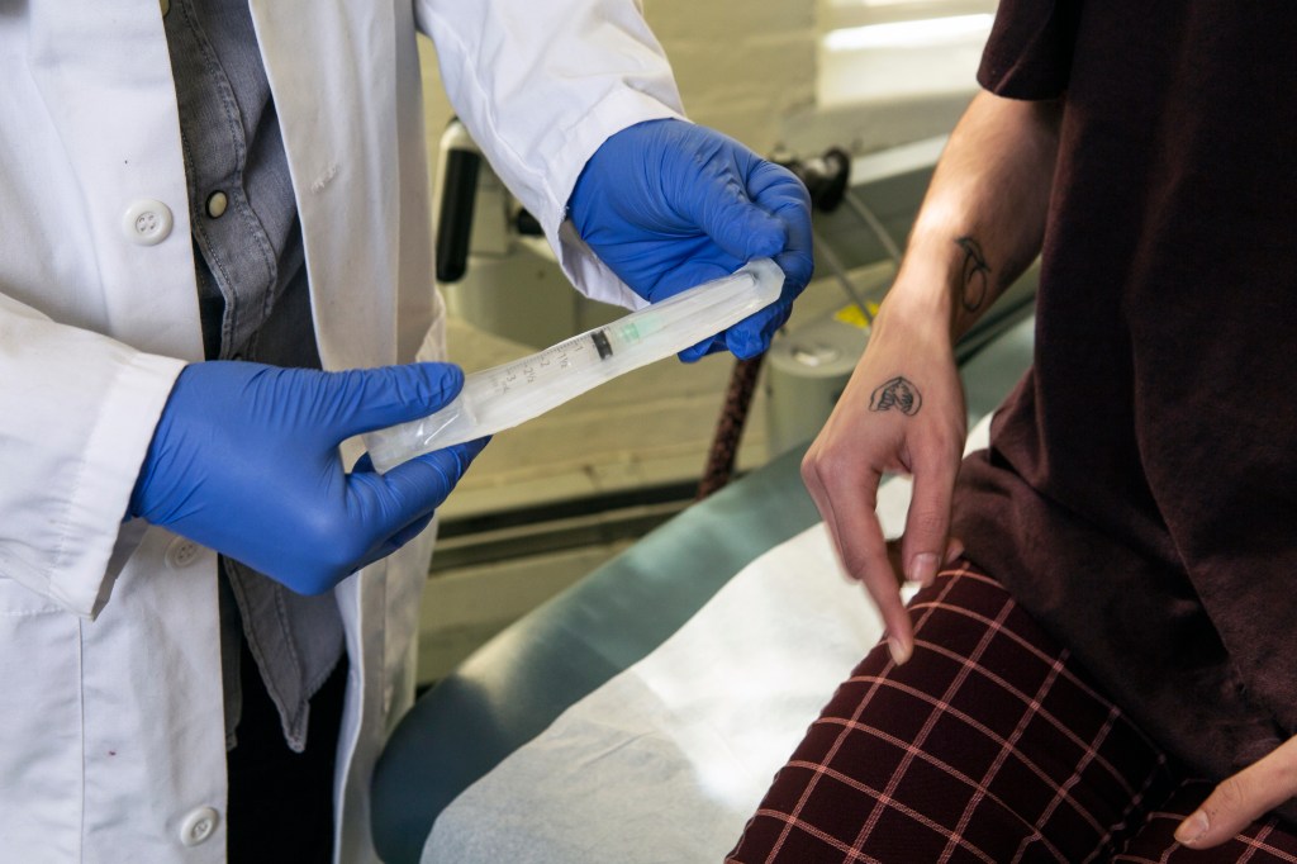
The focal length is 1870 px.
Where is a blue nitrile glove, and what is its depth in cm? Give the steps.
Location: (291, 465)
Edge pixels: (142, 473), (476, 454)
Apparent size = √((476 − 142)² + (473 − 454)²) = 335 px
Physical size ≈ 16.0 cm
Distance = focal length × physical size ÷ apparent size = 1870 × 16.0 ÷ 335 = 89.3 cm
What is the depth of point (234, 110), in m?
0.960
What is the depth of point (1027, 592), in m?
1.006
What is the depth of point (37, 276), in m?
0.916
